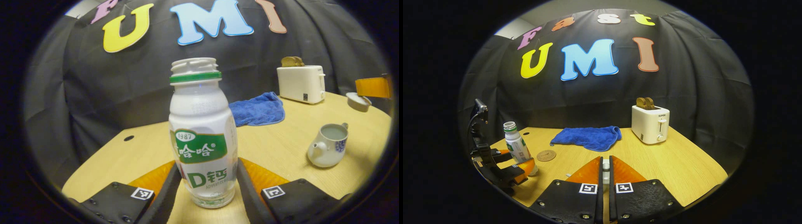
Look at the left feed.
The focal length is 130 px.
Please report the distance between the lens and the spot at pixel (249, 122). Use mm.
405
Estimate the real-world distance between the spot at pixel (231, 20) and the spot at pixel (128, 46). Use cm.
58.6
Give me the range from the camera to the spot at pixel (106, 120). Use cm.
67.0
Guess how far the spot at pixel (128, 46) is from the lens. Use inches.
20.3
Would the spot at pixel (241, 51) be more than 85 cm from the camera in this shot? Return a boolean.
false
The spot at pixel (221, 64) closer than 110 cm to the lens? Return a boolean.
true
